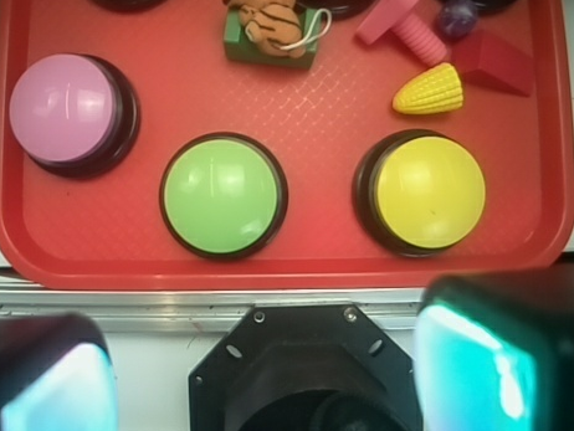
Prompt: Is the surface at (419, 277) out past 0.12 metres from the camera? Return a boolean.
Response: true

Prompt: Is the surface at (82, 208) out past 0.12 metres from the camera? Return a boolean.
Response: true

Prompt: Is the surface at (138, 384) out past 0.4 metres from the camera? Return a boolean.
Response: false

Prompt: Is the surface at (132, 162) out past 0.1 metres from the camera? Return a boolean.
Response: true

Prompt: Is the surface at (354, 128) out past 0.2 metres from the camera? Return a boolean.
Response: true

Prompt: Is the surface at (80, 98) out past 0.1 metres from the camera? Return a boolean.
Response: true

